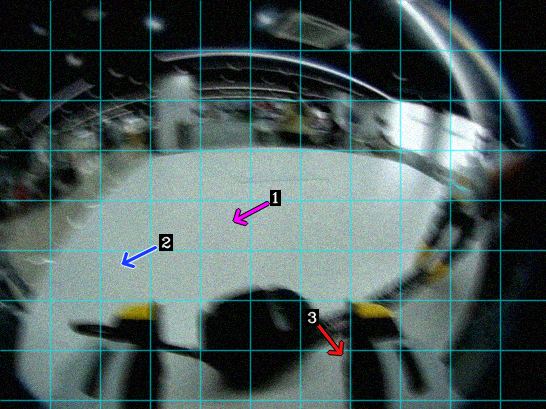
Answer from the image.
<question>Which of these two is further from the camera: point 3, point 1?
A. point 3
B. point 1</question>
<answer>B.</answer>
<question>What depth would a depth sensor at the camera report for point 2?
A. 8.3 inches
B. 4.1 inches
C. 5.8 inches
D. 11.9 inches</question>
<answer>A.</answer>
